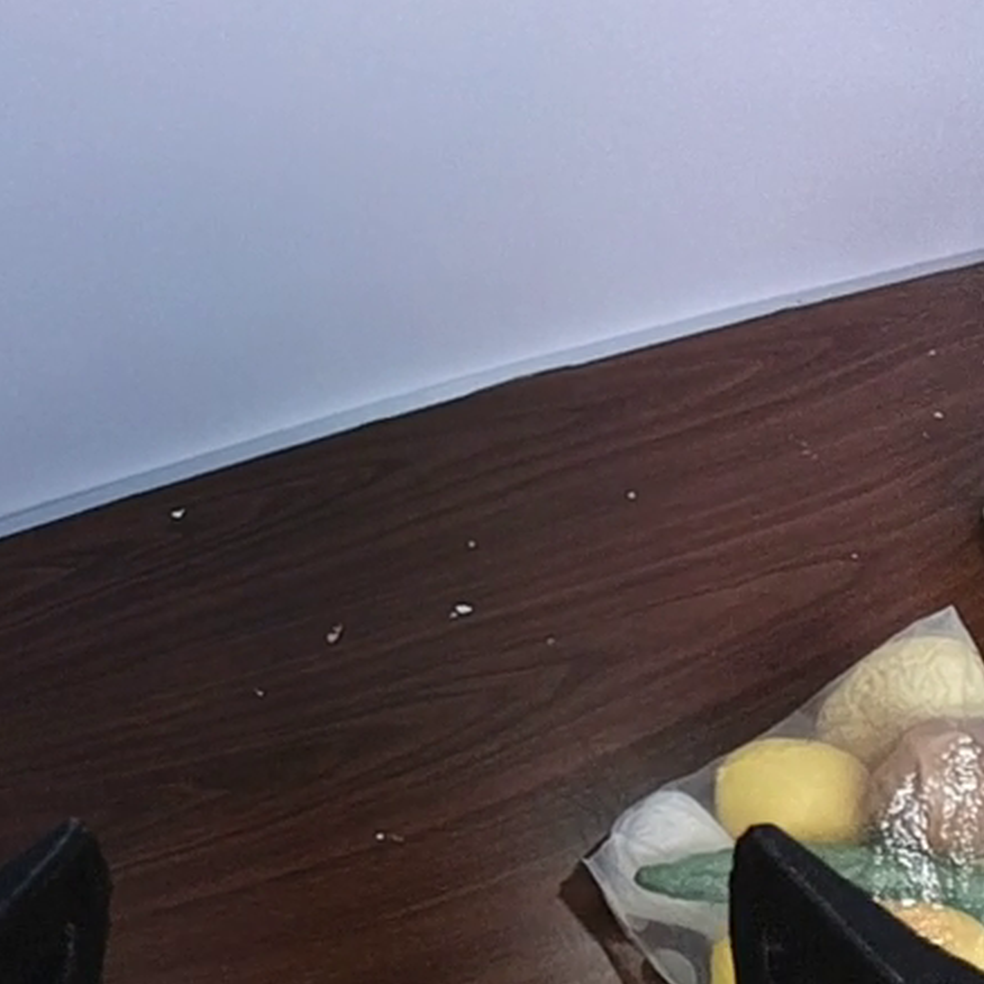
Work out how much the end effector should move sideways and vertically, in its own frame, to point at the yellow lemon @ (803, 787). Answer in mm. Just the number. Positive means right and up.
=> [166, -144]
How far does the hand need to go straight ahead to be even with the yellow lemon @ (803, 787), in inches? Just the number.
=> 5.4
